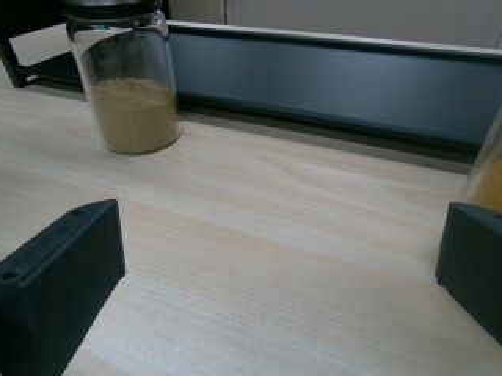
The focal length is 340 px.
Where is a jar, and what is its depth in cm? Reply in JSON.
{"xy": [116, 28], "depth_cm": 24.1}
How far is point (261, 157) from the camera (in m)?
0.301
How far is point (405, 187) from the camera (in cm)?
26.1
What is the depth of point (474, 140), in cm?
27.5
